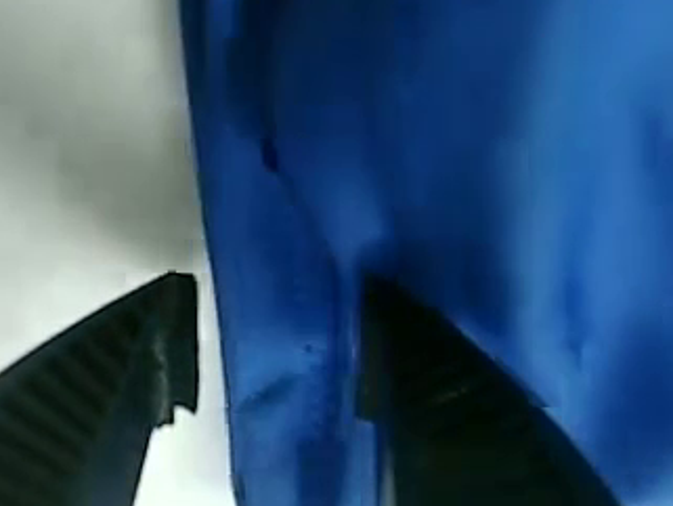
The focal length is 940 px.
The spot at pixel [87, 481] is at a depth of 0.09 m.
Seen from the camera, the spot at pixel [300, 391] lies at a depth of 0.13 m.
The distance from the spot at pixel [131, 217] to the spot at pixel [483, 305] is 0.05 m.
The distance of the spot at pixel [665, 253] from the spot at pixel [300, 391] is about 0.05 m.
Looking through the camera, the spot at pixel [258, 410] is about 0.13 m away.
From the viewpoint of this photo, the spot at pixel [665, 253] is 0.13 m away.
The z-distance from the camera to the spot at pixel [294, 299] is 0.13 m.
